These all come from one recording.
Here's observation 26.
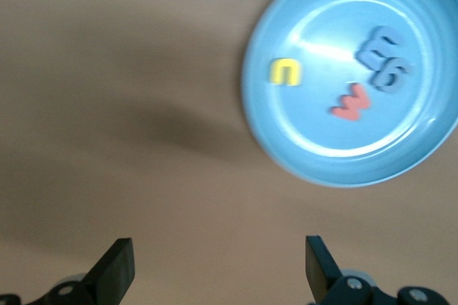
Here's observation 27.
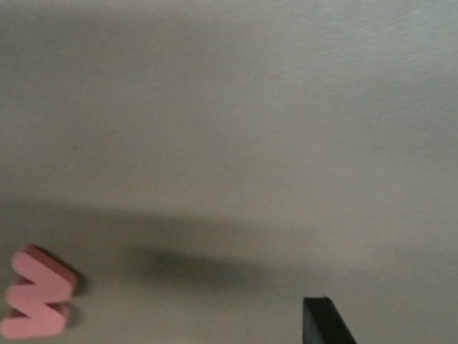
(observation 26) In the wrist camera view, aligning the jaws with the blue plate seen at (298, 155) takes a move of 0.068 m to the right and 0.026 m up.
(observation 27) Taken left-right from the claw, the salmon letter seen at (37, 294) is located 0.042 m to the left.
